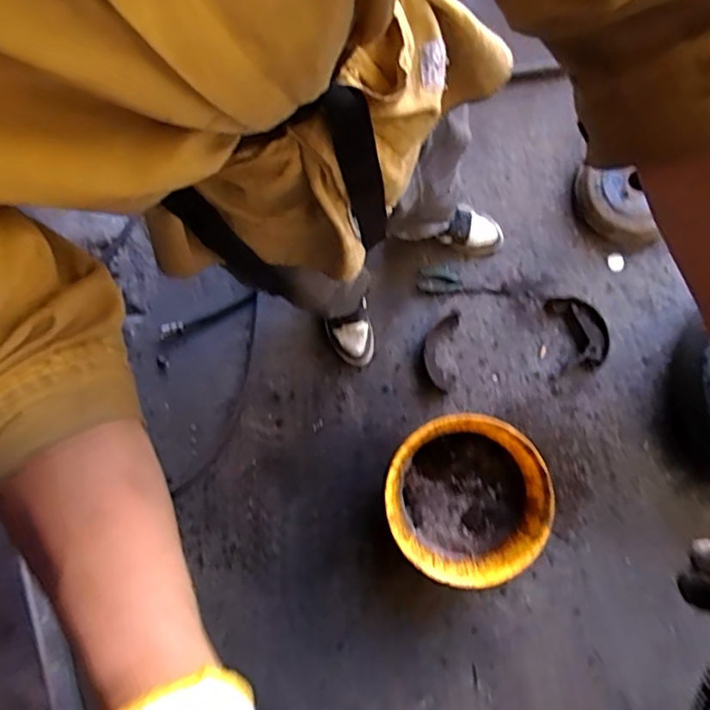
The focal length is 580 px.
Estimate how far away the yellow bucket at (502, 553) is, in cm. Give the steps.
Edge pixels: (469, 413), (469, 589)
Real size across the view ~ 39.7 cm
Apparent size = 589 - 413 = 176 px
Distance = focal length * real size / apparent size = 580 * 39.7 / 176 = 130.8 cm
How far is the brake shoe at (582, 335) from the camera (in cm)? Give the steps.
Edge pixels: (550, 297), (598, 368)
Real size across the view ~ 20.3 cm
Apparent size = sqrt((598 - 550)**2 + (368 - 297)**2) = 86 px
Distance = focal length * real size / apparent size = 580 * 20.3 / 86 = 136.9 cm
